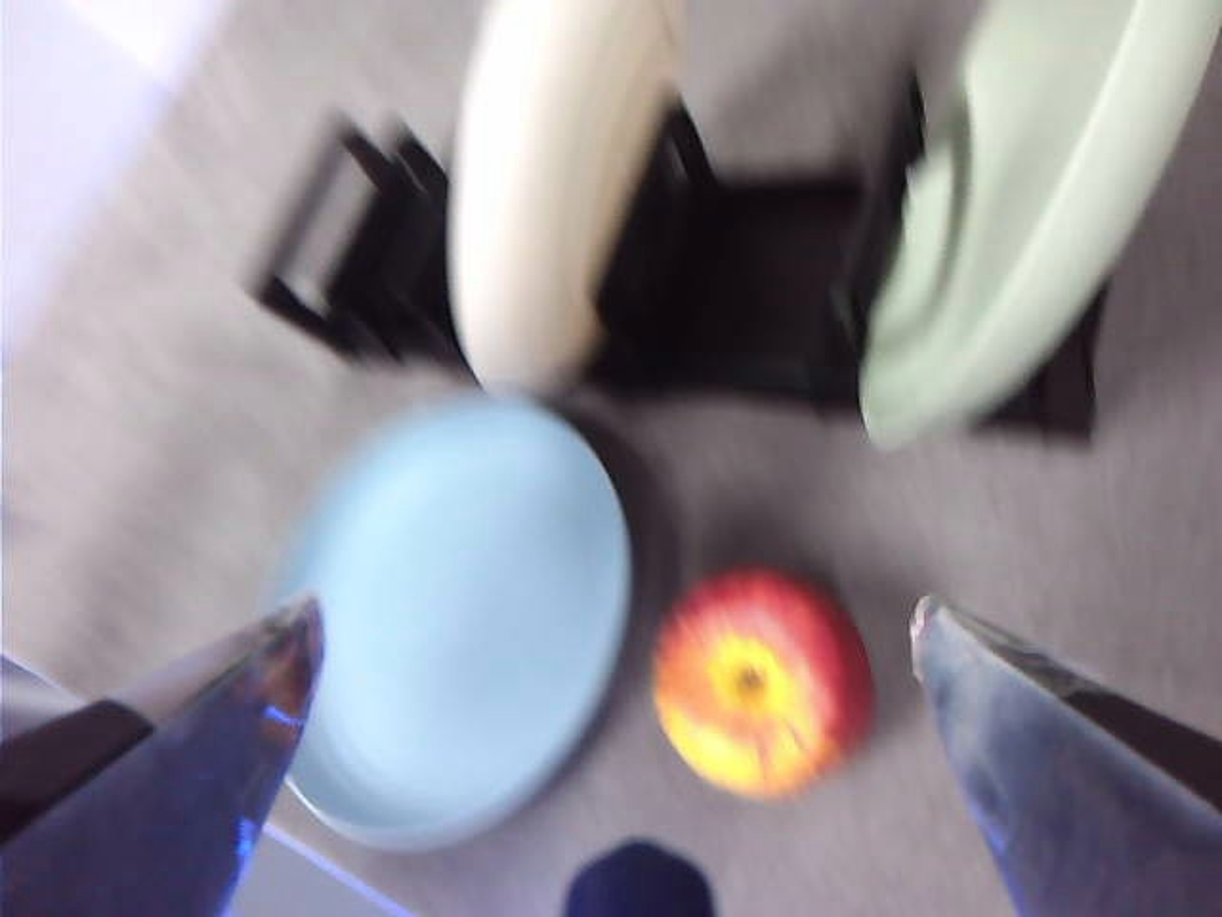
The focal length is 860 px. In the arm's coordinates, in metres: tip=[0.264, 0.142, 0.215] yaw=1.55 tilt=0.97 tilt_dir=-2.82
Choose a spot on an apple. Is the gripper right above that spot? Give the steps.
Apple: at (762, 677)
Where the gripper would land: (881, 805)
Error right in the image ≈ -0.021 m
Error up in the image ≈ 0.031 m
Image right, in the arm's axes = (cos(yaw), sin(yaw)) = (cos(1.55), sin(1.55)) = (0.021, 1.000)
Image up, in the arm's axes = (-sin(yaw), cos(yaw)) = (-1.000, 0.021)
Move = error right · image right + error up · image up = -0.021 · (0.021, 1.000) + 0.031 · (-1.000, 0.021) = (-0.031, -0.020) m
Goal = tip + move = (0.264, 0.142) + (-0.031, -0.020) = (0.233, 0.122) m
Distance to move = √((-0.031)² + (-0.020)²) = 0.037 m
Lined up (within 0.02 m)? 0.037 ≥ 0.02, so no
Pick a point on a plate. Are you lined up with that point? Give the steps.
Plate: at (461, 612)
Where the gripper would land: (881, 805)
Error right in the image ≈ -0.182 m
Error up in the image ≈ 0.094 m
Image right, in the arm's axes = (cos(yaw), sin(yaw)) = (cos(1.55), sin(1.55)) = (0.021, 1.000)
Image up, in the arm's axes = (-sin(yaw), cos(yaw)) = (-1.000, 0.021)
Move = error right · image right + error up · image up = -0.182 · (0.021, 1.000) + 0.094 · (-1.000, 0.021) = (-0.098, -0.180) m
Goal = tip + move = (0.264, 0.142) + (-0.098, -0.180) = (0.166, -0.038) m
Distance to move = √((-0.098)² + (-0.180)²) = 0.205 m
Lined up (within 0.02 m)? 0.205 ≥ 0.02, so no
